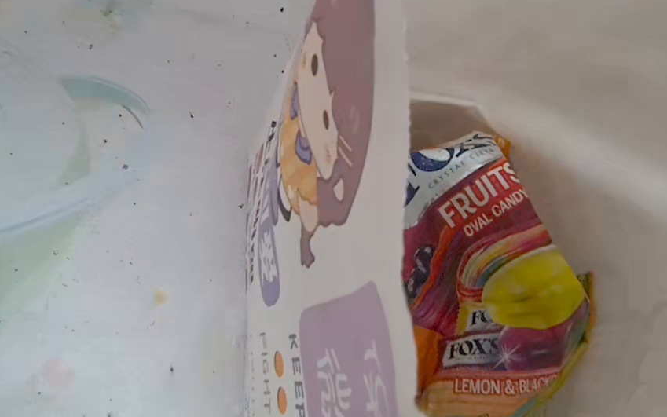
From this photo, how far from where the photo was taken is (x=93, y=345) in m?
0.321

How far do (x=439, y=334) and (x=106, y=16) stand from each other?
0.295 meters

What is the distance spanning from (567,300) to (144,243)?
244 mm

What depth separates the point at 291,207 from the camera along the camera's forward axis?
0.167 metres

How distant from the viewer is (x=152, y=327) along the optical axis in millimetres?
330

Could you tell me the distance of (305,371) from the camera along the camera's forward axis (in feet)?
0.518

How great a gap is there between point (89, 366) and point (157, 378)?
3.5 cm

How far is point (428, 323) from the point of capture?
0.233 m

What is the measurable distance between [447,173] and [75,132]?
236 millimetres

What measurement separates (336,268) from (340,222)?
0.035 ft

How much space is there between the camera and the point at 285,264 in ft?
0.581

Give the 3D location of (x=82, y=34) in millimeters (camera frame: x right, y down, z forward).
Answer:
(-159, -108, 363)

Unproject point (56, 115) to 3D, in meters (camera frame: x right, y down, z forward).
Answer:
(-0.164, -0.055, 0.347)

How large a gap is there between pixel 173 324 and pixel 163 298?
1.6cm

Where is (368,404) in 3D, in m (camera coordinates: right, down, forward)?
(0.008, 0.036, 0.109)

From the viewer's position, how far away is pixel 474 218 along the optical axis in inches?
9.11

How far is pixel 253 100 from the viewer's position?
380mm

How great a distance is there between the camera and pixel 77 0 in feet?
1.207
